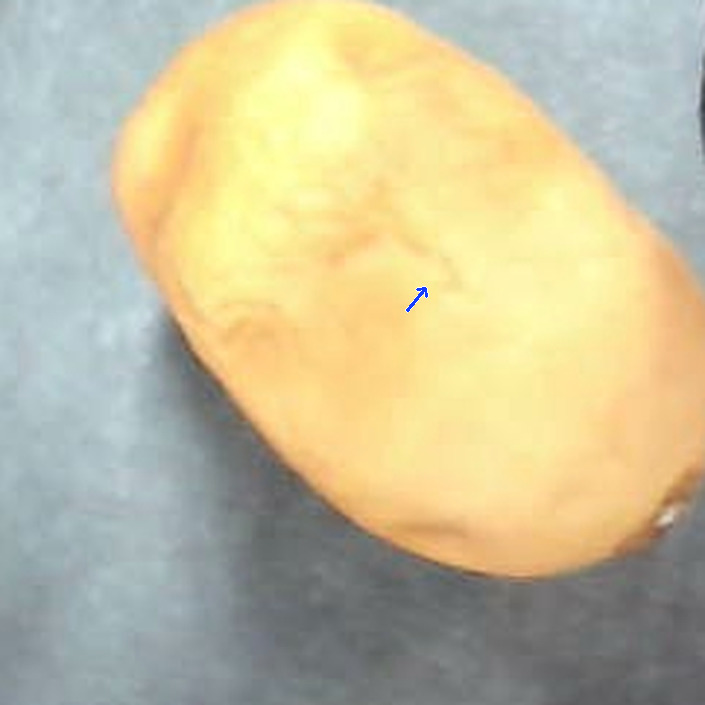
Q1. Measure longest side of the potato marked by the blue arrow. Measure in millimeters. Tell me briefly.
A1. Maybe 91 mm.

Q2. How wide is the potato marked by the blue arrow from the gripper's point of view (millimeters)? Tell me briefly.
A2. My estimate is 55 mm.

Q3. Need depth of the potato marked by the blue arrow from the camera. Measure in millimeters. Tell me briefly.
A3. It's roughly 158 mm from the lens.

